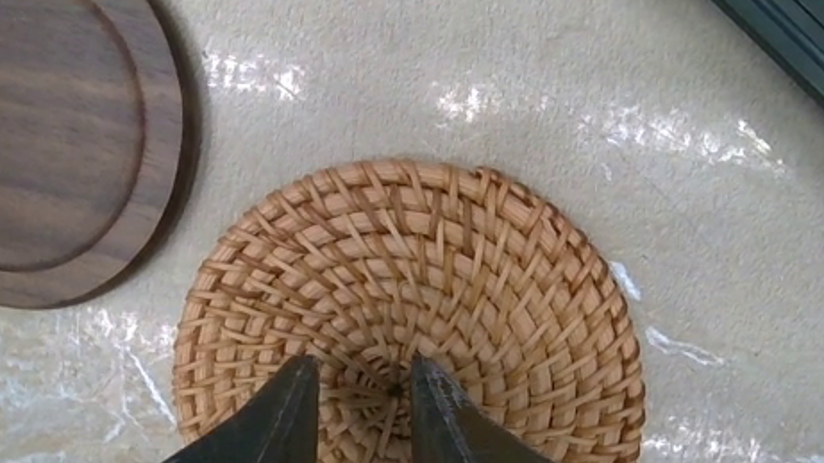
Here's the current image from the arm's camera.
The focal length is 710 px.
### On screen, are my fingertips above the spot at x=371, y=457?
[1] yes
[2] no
[1] yes

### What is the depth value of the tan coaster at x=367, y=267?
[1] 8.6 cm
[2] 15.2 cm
[2] 15.2 cm

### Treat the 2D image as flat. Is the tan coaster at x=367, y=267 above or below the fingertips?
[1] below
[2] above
[2] above

